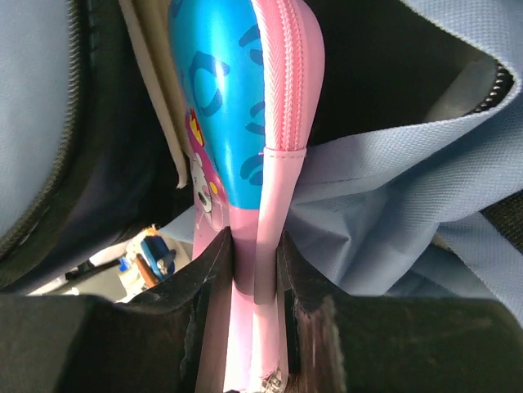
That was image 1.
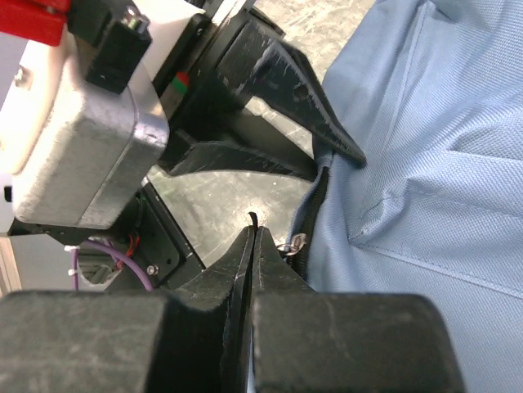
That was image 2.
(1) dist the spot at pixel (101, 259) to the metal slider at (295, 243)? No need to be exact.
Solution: ~33 cm
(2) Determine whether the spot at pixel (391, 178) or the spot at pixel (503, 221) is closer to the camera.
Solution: the spot at pixel (503, 221)
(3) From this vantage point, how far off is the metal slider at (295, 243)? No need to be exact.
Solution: ~17 cm
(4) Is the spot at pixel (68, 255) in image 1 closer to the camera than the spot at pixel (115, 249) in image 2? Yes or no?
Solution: yes
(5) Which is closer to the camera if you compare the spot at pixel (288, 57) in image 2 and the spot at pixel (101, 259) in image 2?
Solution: the spot at pixel (288, 57) in image 2
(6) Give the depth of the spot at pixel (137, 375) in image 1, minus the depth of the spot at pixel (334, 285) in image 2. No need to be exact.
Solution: -12 cm
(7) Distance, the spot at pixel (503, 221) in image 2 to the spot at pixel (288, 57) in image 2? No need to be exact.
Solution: ~12 cm
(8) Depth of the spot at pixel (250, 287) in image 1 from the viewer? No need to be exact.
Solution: ~14 cm
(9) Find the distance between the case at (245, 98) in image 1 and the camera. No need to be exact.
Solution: ~11 cm
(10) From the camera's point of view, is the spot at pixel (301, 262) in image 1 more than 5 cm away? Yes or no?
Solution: yes
